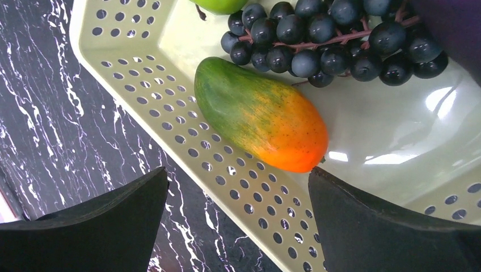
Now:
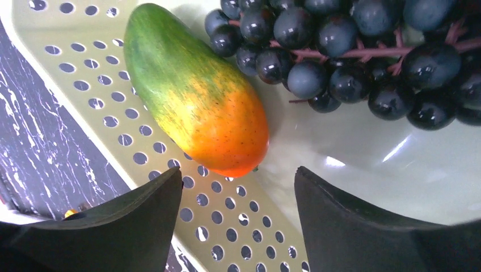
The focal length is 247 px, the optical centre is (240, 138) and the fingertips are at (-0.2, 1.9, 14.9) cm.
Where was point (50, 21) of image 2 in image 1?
[104, 43]
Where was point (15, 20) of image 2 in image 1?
[81, 43]
